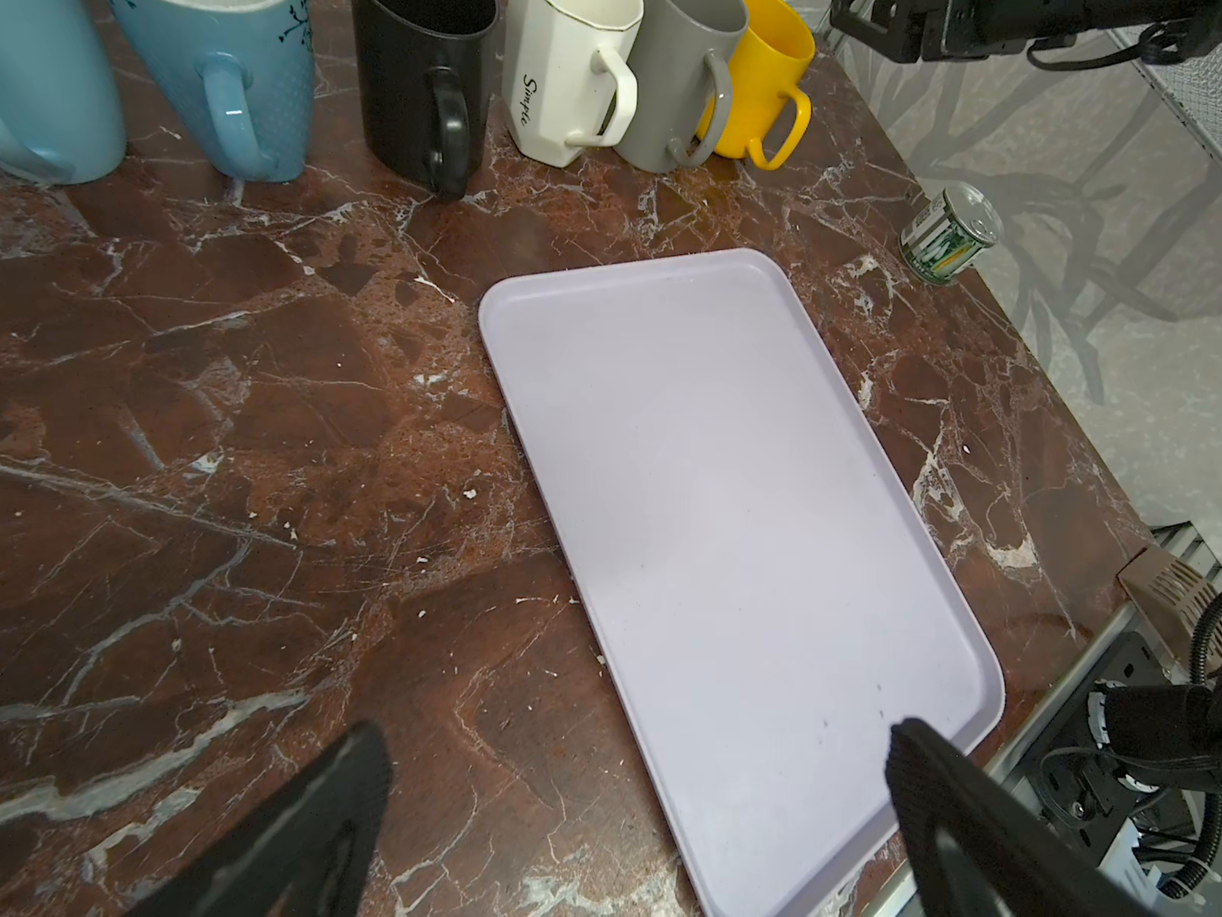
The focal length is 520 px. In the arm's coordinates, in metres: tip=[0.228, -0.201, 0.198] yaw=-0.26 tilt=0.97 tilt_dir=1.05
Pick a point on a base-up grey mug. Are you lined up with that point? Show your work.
Base-up grey mug: at (690, 33)
Spot straight below the gripper: (495, 740)
Offset right in the picture ≈ 0.069 m
Offset up in the picture ≈ 0.405 m
Picture right, in the arm's axes = (cos(yaw), sin(yaw)) = (cos(-0.26), sin(-0.26)) = (0.966, -0.257)
Picture up, in the arm's axes = (-sin(yaw), cos(yaw)) = (0.257, 0.966)
Move = offset right × picture right + offset up × picture up = 0.069 × (0.966, -0.257) + 0.405 × (0.257, 0.966) = (0.171, 0.373) m
Target = tip + move = (0.228, -0.201) + (0.171, 0.373) = (0.399, 0.172) m
Length of the move = √(0.171² + 0.373²) = 0.410 m
Lined up (within 0.02 m)? 0.410 ≥ 0.02, so no
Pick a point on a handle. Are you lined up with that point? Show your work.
Handle: at (608, 62)
Spot straight below the gripper: (495, 740)
Offset right in the picture ≈ 0.013 m
Offset up in the picture ≈ 0.351 m
Picture right, in the arm's axes = (cos(yaw), sin(yaw)) = (cos(-0.26), sin(-0.26)) = (0.966, -0.257)
Picture up, in the arm's axes = (-sin(yaw), cos(yaw)) = (0.257, 0.966)
Move = offset right × picture right + offset up × picture up = 0.013 × (0.966, -0.257) + 0.351 × (0.257, 0.966) = (0.103, 0.336) m
Target = tip + move = (0.228, -0.201) + (0.103, 0.336) = (0.331, 0.135) m
Length of the move = √(0.103² + 0.336²) = 0.351 m
Lined up (within 0.02 m)? 0.351 ≥ 0.02, so no
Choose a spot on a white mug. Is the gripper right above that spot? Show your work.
White mug: at (567, 40)
Spot straight below the gripper: (495, 740)
Offset right in the picture ≈ -0.012 m (measured in the arm's xy plane; from this camera angle, the point appears right of the landing spot)
Offset up in the picture ≈ 0.359 m
Picture right, in the arm's axes = (cos(yaw), sin(yaw)) = (cos(-0.26), sin(-0.26)) = (0.966, -0.257)
Picture up, in the arm's axes = (-sin(yaw), cos(yaw)) = (0.257, 0.966)
Move = offset right × picture right + offset up × picture up = -0.012 × (0.966, -0.257) + 0.359 × (0.257, 0.966) = (0.081, 0.350) m
Target = tip + move = (0.228, -0.201) + (0.081, 0.350) = (0.309, 0.149) m
Length of the move = √(0.081² + 0.350²) = 0.359 m
Lined up (within 0.02 m)? 0.359 ≥ 0.02, so no
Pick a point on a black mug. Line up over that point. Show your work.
Black mug: at (425, 49)
Spot straight below the gripper: (495, 740)
Offset right in the picture ≈ -0.088 m
Offset up in the picture ≈ 0.319 m
Picture right, in the arm's axes = (cos(yaw), sin(yaw)) = (cos(-0.26), sin(-0.26)) = (0.966, -0.257)
Picture up, in the arm's axes = (-sin(yaw), cos(yaw)) = (0.257, 0.966)
Move = offset right × picture right + offset up × picture up = -0.088 × (0.966, -0.257) + 0.319 × (0.257, 0.966) = (-0.003, 0.331) m
Target = tip + move = (0.228, -0.201) + (-0.003, 0.331) = (0.225, 0.130) m
Length of the move = √((-0.003)² + 0.331²) = 0.331 m
Lined up before moving (within 0.02 m)? 0.331 ≥ 0.02, so no
